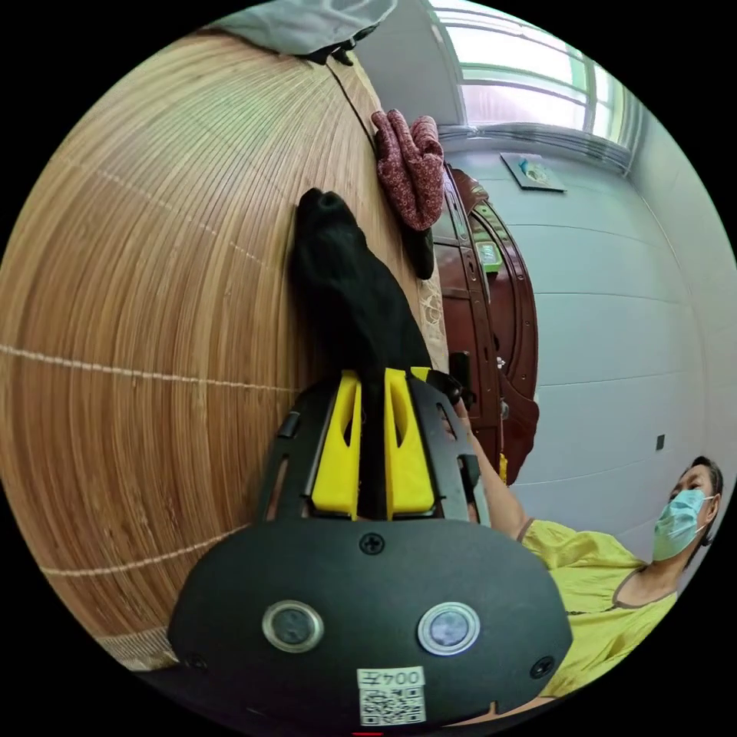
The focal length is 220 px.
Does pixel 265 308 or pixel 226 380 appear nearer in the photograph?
pixel 226 380

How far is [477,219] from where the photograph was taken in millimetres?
1302

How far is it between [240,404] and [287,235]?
0.139 meters

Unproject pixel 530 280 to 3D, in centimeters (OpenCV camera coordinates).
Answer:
(108.7, -64.4, 115.8)

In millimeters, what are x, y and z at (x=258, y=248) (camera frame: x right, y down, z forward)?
(-76, -86, 121)

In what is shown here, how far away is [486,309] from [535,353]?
43.9 centimetres

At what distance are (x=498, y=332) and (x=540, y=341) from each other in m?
0.325

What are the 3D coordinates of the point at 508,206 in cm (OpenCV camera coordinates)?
(117.3, -142.7, 127.9)

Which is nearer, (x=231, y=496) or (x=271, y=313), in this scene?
(x=231, y=496)

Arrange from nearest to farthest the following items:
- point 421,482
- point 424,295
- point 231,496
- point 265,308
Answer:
point 421,482
point 231,496
point 265,308
point 424,295

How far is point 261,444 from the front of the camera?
0.383 ft

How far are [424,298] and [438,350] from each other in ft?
0.861

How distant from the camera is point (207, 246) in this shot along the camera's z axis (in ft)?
0.279

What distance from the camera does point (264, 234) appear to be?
0.125 meters

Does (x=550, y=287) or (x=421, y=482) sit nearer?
(x=421, y=482)

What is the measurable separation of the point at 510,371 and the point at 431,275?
75.6cm

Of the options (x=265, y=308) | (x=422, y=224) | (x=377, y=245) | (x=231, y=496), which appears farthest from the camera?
(x=422, y=224)

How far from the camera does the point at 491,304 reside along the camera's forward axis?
4.058ft

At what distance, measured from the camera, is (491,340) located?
3.586 ft

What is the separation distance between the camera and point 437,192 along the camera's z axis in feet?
1.649

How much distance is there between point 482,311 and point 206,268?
1.295 metres

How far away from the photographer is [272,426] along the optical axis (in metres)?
0.128

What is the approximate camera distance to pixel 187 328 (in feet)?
0.260
